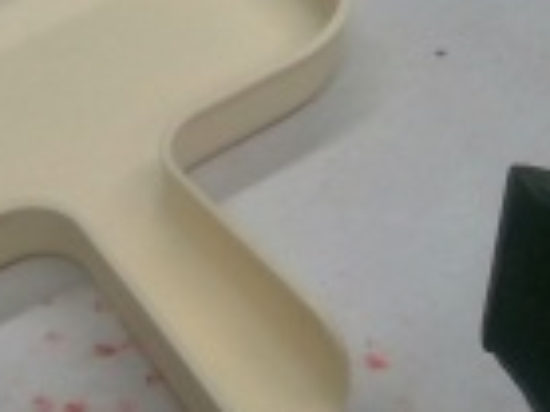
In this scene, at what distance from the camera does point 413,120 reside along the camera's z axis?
217mm

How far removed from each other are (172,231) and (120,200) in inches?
0.64

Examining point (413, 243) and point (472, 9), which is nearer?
point (413, 243)

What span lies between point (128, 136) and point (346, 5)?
0.065 metres

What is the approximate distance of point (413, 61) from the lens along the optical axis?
0.232 m

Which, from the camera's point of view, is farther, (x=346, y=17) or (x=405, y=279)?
(x=346, y=17)

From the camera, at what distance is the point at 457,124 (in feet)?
0.709

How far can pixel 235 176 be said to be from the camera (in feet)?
0.673

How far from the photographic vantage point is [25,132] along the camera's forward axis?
215 mm

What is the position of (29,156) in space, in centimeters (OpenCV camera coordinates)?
(-6.1, -1.2, 21.0)

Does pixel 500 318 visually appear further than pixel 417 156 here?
No

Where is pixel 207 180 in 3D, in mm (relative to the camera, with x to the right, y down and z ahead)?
(-16, -6, 204)

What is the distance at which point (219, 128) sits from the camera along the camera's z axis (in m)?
0.206

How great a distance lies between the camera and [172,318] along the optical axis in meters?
0.177

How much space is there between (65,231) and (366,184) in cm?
7.0

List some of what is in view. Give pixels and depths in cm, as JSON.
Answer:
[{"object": "cream plastic dustpan", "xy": [61, 140], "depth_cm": 21.3}]

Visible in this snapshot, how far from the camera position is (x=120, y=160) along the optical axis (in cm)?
20.8
